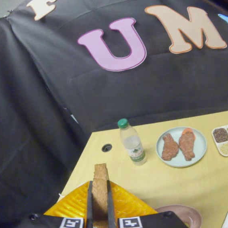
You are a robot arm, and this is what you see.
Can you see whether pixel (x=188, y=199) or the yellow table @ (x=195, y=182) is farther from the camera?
yellow table @ (x=195, y=182)
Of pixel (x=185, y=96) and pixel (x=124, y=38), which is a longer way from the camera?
pixel (x=185, y=96)
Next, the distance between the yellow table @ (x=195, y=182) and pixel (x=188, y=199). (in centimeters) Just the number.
7.5
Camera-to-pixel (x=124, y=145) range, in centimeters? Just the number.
42.4
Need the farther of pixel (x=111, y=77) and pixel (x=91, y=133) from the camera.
pixel (x=91, y=133)
